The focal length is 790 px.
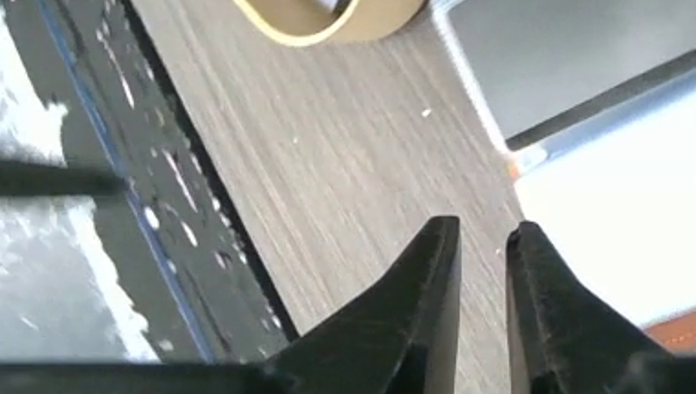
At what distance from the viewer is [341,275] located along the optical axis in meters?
0.359

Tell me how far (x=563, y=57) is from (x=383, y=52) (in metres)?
0.097

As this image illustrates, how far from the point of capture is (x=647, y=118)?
23.1cm

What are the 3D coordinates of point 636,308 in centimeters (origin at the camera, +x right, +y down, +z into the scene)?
(9.2, 3.6, 24.4)

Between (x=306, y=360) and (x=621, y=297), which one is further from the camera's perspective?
(x=621, y=297)

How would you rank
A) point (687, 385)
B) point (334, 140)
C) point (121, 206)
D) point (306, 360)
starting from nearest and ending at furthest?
point (687, 385) < point (306, 360) < point (334, 140) < point (121, 206)

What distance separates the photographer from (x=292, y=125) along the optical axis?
1.206 ft

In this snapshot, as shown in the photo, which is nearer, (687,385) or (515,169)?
(687,385)

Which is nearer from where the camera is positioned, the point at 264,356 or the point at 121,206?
the point at 264,356

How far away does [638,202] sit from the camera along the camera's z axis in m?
0.239

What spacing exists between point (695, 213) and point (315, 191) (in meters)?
0.180

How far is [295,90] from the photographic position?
1.189 feet

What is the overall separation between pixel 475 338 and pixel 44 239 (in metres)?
0.327

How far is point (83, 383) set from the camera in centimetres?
3.7

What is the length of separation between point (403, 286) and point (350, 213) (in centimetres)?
24.0

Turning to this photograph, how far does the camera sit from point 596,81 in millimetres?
237

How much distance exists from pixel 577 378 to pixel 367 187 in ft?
0.875

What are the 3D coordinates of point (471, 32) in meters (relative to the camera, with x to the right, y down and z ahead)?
(0.043, -0.056, 0.266)

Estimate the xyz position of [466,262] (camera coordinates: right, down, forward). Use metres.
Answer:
(0.047, 0.026, 0.309)

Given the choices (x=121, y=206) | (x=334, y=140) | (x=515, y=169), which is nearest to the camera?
(x=515, y=169)

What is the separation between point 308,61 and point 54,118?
0.219 meters

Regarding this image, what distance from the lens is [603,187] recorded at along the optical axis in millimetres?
247

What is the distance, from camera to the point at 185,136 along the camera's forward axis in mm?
426
